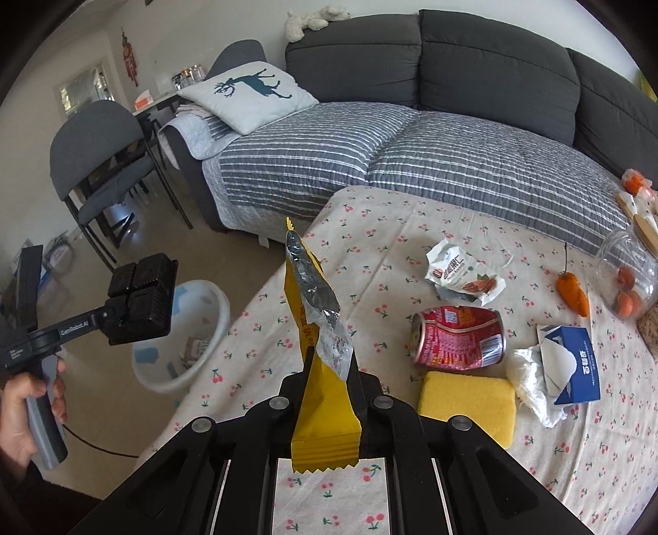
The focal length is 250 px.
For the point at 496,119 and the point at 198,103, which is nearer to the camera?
the point at 496,119

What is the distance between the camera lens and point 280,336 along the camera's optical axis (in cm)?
26.6

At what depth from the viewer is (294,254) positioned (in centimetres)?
12.4

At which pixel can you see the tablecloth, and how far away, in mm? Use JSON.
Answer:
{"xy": [411, 230], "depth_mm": 331}

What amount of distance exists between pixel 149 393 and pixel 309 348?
2.476 feet

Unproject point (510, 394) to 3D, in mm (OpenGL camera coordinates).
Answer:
(148, -86, -157)

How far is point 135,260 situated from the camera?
1016 millimetres

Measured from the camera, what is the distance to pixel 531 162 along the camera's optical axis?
33.3 cm

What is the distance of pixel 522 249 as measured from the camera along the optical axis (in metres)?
0.281

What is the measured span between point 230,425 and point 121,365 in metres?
0.923

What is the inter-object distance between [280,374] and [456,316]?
17.6 centimetres

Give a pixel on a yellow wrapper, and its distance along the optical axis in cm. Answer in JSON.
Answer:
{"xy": [325, 412], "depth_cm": 7.4}

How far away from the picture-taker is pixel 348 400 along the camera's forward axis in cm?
7.8

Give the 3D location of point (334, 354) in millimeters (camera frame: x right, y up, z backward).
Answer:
(1, -25, -96)

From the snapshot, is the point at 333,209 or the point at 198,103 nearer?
the point at 333,209

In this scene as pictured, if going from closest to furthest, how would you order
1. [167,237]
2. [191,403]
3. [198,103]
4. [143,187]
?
[191,403] → [198,103] → [167,237] → [143,187]

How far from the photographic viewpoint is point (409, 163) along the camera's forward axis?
400 millimetres

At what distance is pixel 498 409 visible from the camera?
153mm
